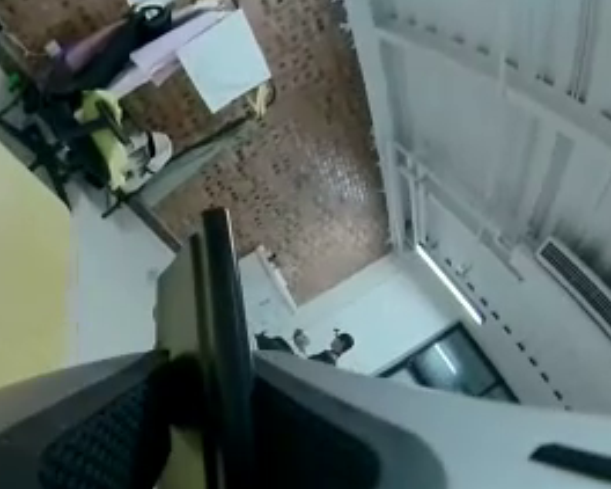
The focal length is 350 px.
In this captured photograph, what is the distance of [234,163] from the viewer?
10.044 feet

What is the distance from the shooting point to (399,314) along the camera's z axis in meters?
5.260

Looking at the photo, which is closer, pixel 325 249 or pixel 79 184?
pixel 79 184

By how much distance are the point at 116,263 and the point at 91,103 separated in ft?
4.195

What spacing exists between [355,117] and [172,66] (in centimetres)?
196.3

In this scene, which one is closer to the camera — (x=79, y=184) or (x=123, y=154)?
(x=123, y=154)

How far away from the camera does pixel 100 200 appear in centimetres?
228.6

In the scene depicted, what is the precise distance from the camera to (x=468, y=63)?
2.350 m

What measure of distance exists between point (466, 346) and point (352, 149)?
3.430 m

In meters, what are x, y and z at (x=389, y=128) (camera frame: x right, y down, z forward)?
(0.949, -1.210, 3.750)

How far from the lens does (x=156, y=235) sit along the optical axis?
3153mm

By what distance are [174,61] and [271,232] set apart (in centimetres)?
234.8

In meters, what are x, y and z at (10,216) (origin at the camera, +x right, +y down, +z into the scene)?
(-0.357, -0.021, 0.328)

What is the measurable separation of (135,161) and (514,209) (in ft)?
10.564

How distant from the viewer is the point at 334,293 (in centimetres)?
537.2

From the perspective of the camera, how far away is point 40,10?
4.624 ft

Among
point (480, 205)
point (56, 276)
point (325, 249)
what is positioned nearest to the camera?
point (56, 276)

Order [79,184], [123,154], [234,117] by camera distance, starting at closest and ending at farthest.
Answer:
[123,154] → [79,184] → [234,117]

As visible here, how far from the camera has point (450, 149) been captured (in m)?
3.496

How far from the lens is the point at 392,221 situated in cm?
496.0

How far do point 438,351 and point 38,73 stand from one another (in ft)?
18.811

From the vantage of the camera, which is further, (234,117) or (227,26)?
(234,117)

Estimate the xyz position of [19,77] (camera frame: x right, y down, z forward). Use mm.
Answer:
(-1794, -1049, 1561)
